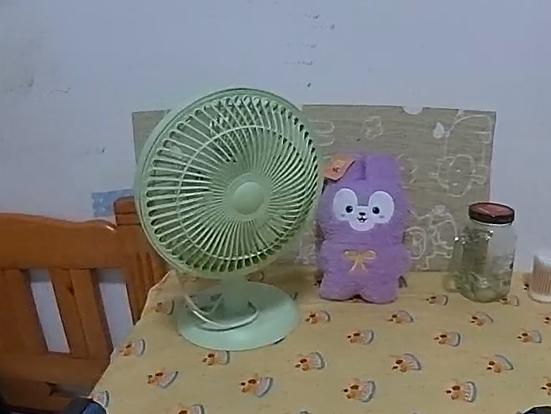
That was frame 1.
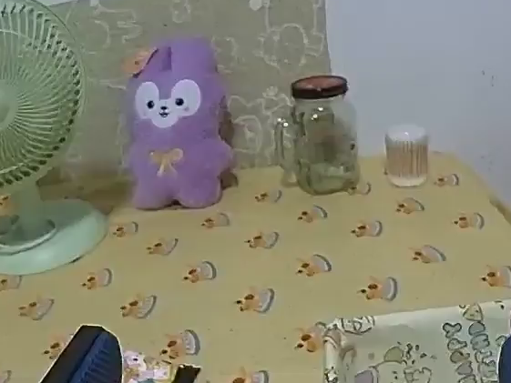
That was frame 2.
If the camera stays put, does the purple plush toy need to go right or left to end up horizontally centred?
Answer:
right
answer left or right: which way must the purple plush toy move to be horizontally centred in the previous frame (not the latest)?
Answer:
left
